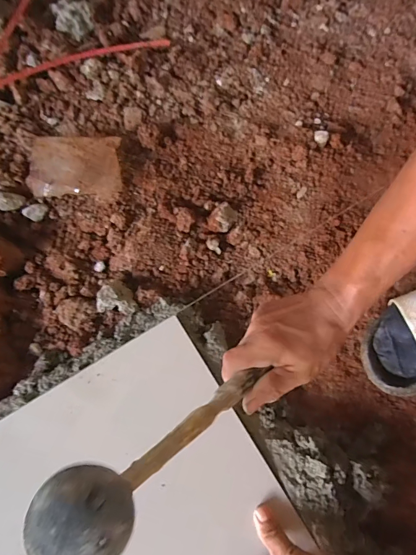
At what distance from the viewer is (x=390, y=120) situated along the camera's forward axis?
23.46 inches

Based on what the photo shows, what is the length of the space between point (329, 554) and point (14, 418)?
0.369m

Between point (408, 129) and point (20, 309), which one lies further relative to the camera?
point (408, 129)

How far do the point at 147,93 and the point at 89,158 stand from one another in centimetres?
17.9

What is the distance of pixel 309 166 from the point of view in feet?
1.827

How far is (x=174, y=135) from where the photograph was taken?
60.6 centimetres

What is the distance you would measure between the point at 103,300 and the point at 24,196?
0.224 metres

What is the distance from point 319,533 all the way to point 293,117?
579 millimetres

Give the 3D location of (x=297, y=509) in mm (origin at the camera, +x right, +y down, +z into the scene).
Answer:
(96, 248, 385)

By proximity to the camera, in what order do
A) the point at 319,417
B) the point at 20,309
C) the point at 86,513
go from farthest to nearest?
the point at 20,309
the point at 319,417
the point at 86,513

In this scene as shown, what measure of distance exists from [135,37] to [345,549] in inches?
33.41

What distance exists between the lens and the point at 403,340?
448 millimetres

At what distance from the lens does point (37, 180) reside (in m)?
0.513

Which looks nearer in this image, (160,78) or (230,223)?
(230,223)

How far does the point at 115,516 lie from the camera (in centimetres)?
20.2

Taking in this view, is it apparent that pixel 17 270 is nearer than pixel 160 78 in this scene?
Yes

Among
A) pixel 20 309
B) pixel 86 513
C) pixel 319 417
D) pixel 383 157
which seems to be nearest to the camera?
pixel 86 513

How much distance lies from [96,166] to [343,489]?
1.728 ft

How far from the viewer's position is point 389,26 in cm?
67.3

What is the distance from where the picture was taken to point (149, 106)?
24.05 inches

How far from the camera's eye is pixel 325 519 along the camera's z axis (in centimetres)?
37.6

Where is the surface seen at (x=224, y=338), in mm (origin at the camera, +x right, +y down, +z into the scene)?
(21, 78, 463)

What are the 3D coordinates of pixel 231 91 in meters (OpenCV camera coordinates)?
(0.041, -0.321, 0.626)
